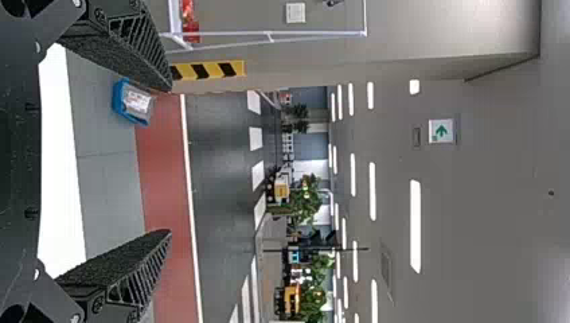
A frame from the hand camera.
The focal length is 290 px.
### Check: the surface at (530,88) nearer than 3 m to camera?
yes

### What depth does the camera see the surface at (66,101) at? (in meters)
0.452 m

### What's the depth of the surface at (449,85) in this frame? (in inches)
117.0 in

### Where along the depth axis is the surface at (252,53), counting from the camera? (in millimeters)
1948 mm

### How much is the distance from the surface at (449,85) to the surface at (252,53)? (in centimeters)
217.0 cm

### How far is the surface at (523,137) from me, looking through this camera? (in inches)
78.6 in

